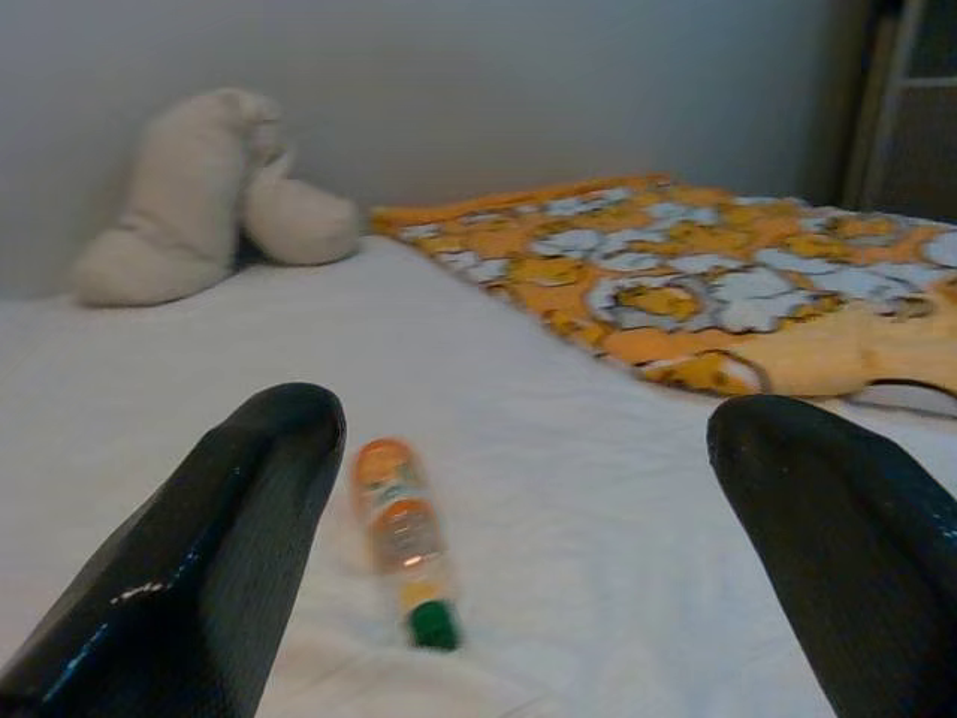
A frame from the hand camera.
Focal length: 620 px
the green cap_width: 0.029 meters
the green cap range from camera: 0.367 meters
